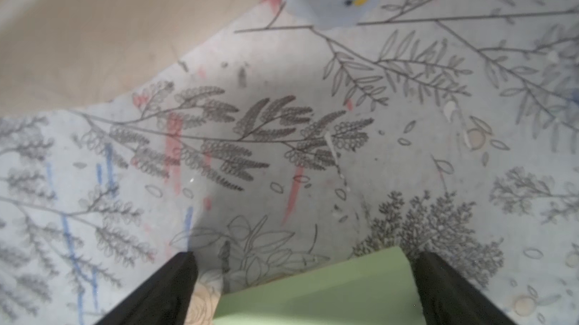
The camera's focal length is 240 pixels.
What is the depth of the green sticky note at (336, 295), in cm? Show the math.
Physical size ≈ 7.5 cm
Edge pixels: (225, 295), (418, 295)
Size in pixels = 418 − 225 = 193 px
Distance from the camera = focal length × physical size / size in pixels = 240 × 7.5 / 193 = 9.3 cm
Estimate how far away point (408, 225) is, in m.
0.095
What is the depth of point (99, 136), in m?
0.090
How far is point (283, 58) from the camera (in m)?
0.085
